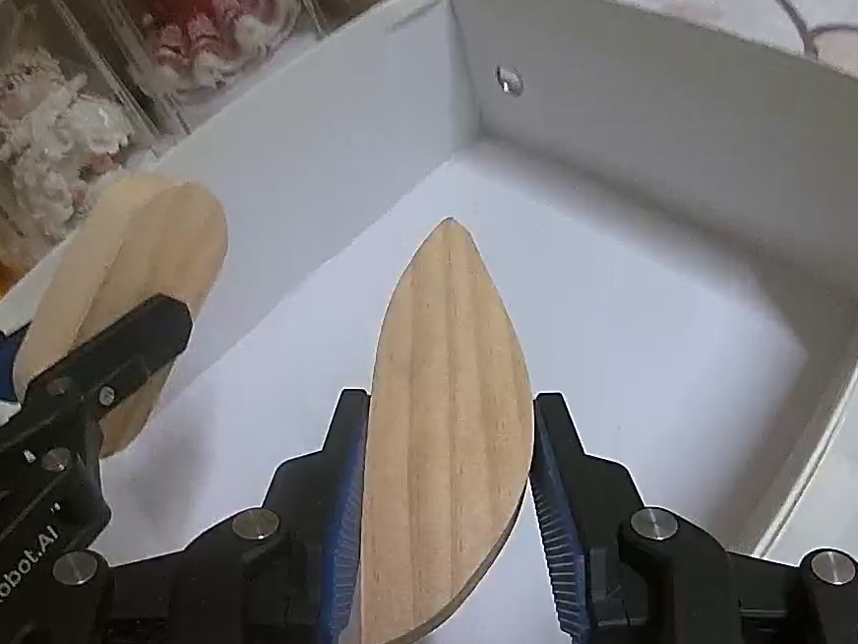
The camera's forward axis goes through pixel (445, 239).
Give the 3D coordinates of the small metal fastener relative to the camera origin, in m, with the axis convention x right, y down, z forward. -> 0.033, -0.102, 0.337
